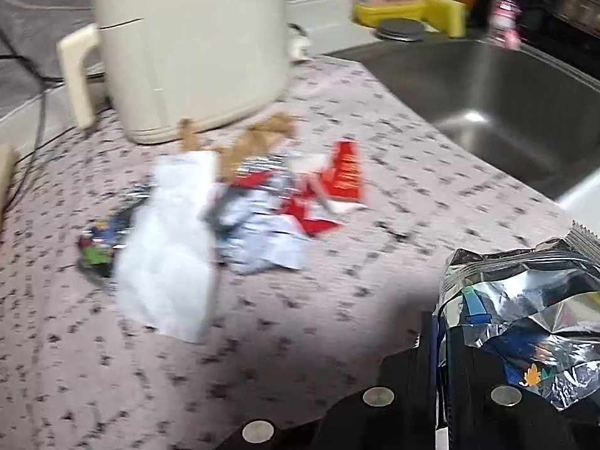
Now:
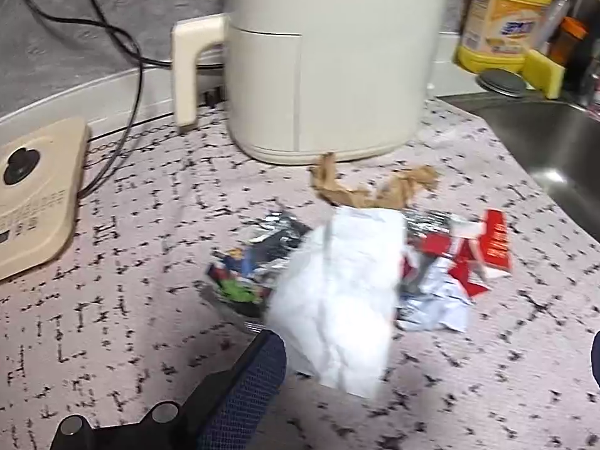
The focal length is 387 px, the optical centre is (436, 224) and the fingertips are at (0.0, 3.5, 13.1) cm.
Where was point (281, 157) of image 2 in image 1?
[155, 135]
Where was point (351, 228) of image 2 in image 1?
[171, 176]
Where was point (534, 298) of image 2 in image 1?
[393, 228]
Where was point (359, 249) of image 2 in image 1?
[177, 194]
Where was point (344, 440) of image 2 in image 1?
[178, 389]
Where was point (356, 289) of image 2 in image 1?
[178, 234]
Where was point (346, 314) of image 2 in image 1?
[173, 260]
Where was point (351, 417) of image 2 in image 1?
[186, 365]
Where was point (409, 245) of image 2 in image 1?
[221, 182]
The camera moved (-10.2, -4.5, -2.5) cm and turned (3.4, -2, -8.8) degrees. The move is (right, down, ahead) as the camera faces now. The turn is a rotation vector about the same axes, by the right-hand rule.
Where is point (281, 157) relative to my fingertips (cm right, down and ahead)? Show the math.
Match in image 1: (155, 135)
Lens distortion: too large to triangulate
Estimated depth ≈ 33.3 cm
Right of the camera ≈ -14.3 cm
Down from the camera ≈ -6.2 cm
From the fingertips = (right, down, depth) − fingertips = (-14.3, -6.2, 33.3) − (0.0, 3.5, 13.1) = (-14.3, -9.7, 20.2) cm
Between the fingers? no
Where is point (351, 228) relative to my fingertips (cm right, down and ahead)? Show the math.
Match in image 1: (171, 176)
Lens distortion: too large to triangulate
Estimated depth ≈ 23.4 cm
Right of the camera = (x − centre x) × depth / focal length = (351 − 436) × 23.4 / 387 = -5.1 cm
Down from the camera = (y − centre y) × depth / focal length = (228 − 224) × 23.4 / 387 = 0.2 cm
From the fingertips = (right, down, depth) − fingertips = (-5.1, 0.2, 23.4) − (0.0, 3.5, 13.1) = (-5.1, -3.3, 10.3) cm
Between the fingers? no
